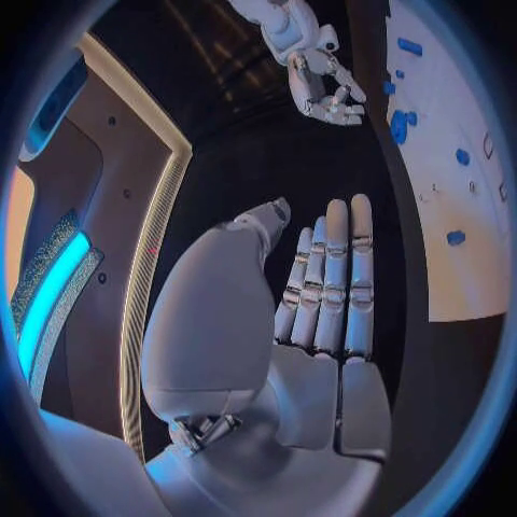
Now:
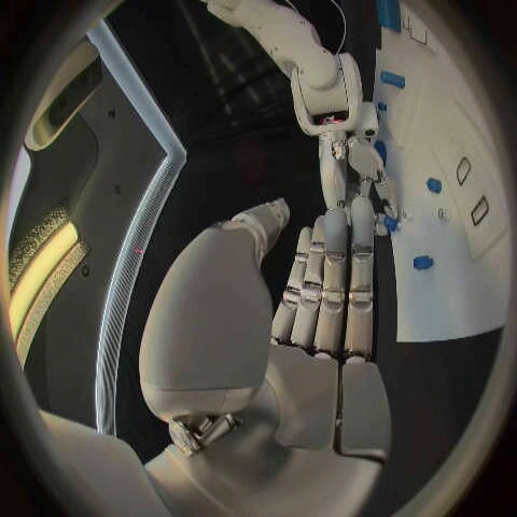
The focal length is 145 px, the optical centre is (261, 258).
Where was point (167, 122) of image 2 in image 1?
[168, 120]
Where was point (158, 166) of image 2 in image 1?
[165, 164]
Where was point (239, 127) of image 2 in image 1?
[243, 113]
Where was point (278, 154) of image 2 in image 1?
[286, 135]
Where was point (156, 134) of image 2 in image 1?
[159, 133]
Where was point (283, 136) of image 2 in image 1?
[290, 116]
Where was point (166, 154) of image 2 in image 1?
[171, 151]
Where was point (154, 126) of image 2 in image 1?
[156, 126]
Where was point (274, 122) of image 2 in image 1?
[278, 103]
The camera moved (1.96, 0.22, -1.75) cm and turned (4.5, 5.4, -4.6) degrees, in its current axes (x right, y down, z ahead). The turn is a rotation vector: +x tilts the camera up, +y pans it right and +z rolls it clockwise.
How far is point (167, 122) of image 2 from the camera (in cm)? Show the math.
Match in image 1: (168, 120)
Lens distortion: too large to triangulate
Depth ≈ 107.3 cm
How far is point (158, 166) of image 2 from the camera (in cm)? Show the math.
Match in image 1: (165, 164)
Lens distortion: too large to triangulate
Depth ≈ 113.8 cm
